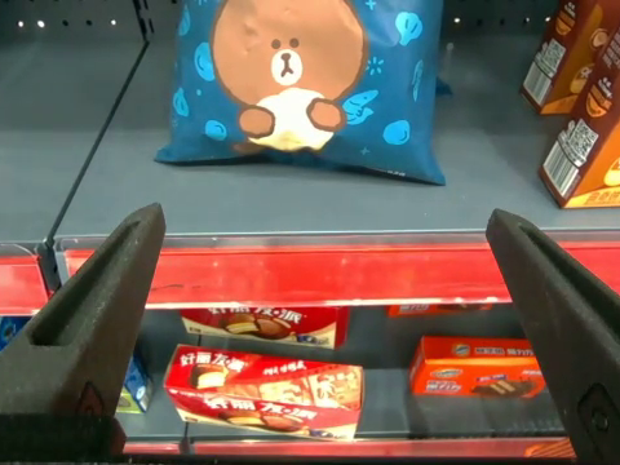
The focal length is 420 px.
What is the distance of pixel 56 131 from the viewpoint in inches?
12.83

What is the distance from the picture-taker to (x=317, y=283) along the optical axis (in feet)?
0.92

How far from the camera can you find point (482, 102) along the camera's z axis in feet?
1.21

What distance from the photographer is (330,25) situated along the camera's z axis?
228mm

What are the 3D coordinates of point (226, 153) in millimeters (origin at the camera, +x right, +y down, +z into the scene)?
(-57, -54, 285)

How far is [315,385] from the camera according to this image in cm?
51.1

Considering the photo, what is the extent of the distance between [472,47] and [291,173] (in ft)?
0.90

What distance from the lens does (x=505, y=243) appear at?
0.371ft

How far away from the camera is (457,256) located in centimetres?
27.2

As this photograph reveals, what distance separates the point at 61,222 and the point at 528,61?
0.44m

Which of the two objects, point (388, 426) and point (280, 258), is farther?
point (388, 426)

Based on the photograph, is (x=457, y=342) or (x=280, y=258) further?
(x=457, y=342)

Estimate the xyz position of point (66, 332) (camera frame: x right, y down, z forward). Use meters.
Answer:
(-0.046, 0.019, 0.078)

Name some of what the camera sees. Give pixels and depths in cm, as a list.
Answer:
- blue bear-print chips bag (301, 78): 24.6 cm

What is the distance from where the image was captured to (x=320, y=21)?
8.93 inches

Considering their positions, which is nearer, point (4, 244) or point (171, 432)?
point (4, 244)

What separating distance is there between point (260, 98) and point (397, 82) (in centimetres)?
8.1

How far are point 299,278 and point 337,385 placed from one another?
0.928ft
